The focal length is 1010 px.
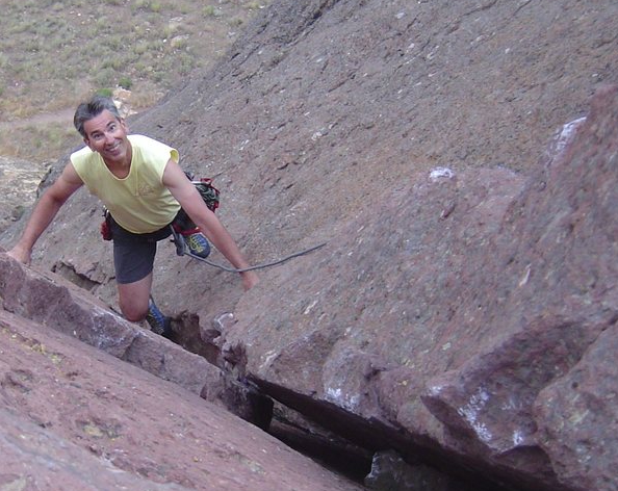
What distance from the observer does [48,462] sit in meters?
2.74

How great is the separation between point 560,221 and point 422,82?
363cm

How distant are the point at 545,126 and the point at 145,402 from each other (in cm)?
278

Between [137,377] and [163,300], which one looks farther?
[163,300]

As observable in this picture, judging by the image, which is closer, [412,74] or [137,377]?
[137,377]

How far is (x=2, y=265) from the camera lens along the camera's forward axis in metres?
4.54

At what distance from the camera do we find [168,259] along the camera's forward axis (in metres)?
7.39

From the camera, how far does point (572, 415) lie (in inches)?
115

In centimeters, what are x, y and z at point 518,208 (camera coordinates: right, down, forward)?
(77, -14, 372)

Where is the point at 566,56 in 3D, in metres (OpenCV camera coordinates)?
(1.49, -1.09, 5.85)

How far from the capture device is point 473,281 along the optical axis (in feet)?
12.4

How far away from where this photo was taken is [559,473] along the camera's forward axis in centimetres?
298

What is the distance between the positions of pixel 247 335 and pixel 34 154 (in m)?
18.8

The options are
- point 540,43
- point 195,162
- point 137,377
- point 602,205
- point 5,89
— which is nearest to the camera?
point 602,205

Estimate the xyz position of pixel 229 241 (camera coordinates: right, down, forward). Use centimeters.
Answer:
(-46, -2, 579)

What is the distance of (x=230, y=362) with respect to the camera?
542cm

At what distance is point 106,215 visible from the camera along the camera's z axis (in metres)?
6.63

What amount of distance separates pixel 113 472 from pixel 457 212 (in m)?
2.03

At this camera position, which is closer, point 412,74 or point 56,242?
point 412,74

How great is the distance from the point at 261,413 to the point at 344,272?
1.00 metres

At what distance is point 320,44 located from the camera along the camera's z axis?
8.34 metres

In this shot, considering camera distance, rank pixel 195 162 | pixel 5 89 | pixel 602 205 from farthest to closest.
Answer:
pixel 5 89 > pixel 195 162 > pixel 602 205

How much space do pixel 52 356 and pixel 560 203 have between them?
1.91m
